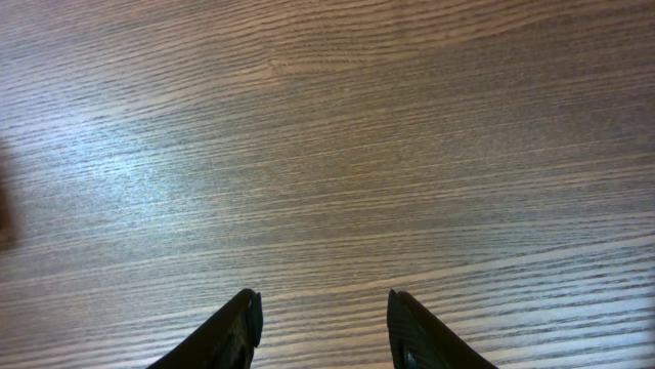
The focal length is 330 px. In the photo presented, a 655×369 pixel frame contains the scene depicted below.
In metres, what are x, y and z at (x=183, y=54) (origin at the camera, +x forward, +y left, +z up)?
(0.190, 0.081, 0.074)

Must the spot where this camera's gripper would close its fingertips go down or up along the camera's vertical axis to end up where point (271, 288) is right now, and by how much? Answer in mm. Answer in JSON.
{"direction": "down", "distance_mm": 27}

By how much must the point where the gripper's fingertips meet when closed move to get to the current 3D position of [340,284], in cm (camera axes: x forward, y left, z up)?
(9.6, -0.9, -2.3)

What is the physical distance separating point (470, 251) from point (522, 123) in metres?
0.075

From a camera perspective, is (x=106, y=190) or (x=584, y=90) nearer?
(x=584, y=90)

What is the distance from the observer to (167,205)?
7.73 inches

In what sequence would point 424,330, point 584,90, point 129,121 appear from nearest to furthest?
point 424,330
point 584,90
point 129,121

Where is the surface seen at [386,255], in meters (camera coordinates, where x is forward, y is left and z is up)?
(0.187, -0.035, -0.041)

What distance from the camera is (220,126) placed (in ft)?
0.625

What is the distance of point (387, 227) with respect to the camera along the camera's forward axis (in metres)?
0.186

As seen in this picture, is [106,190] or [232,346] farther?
[106,190]

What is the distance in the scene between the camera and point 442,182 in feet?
0.598

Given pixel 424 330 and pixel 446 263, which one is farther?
pixel 446 263

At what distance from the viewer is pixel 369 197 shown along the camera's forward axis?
18.6 centimetres

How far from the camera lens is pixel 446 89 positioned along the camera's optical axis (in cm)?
17.9

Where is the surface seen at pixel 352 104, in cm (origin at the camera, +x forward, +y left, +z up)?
(18.4, -1.6, 4.4)

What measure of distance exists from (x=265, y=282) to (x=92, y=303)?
112 millimetres

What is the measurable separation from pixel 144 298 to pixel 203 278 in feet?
0.132

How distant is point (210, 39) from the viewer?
0.188 meters

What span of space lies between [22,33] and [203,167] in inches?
5.37

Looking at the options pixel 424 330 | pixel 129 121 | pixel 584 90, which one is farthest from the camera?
pixel 129 121

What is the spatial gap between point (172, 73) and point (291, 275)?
13.6 cm

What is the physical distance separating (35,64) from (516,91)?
0.278 metres

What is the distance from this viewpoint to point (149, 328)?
20.2cm

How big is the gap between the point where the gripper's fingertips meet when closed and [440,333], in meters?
0.037

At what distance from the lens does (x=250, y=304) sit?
0.087 m

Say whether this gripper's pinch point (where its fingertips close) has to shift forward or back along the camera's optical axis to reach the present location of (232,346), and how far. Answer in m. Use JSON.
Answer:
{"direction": "back", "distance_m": 0.022}
